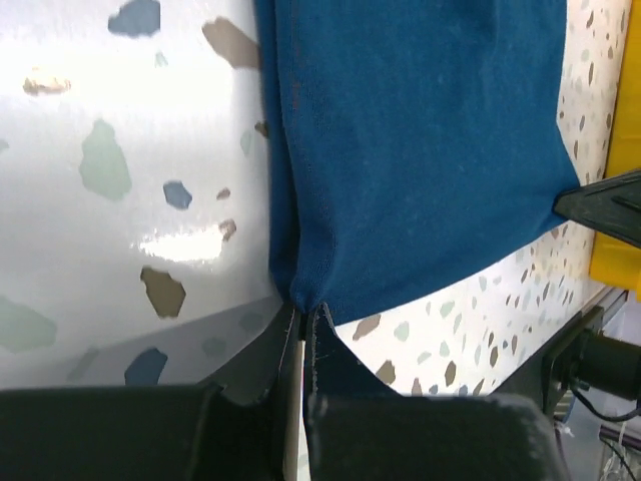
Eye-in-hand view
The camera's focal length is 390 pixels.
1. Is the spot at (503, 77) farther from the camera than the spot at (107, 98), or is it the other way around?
The spot at (503, 77)
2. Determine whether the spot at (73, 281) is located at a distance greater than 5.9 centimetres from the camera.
Yes
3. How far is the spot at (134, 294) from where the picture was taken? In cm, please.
Around 11.7 centimetres
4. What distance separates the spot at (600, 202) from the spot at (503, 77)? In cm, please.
Around 11.6 centimetres
